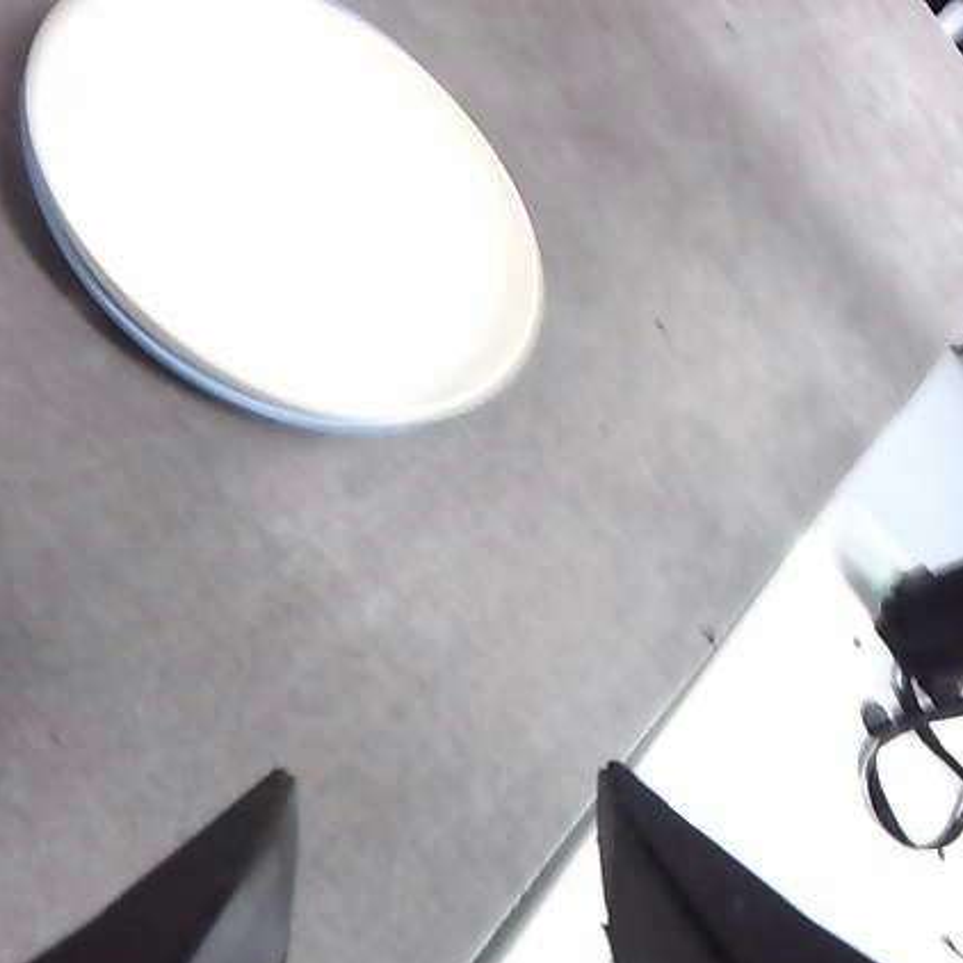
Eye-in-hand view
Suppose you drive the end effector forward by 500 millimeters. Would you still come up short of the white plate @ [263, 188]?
No
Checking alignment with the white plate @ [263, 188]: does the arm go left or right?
left
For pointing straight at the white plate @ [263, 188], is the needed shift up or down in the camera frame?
up
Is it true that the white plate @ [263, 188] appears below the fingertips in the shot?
No
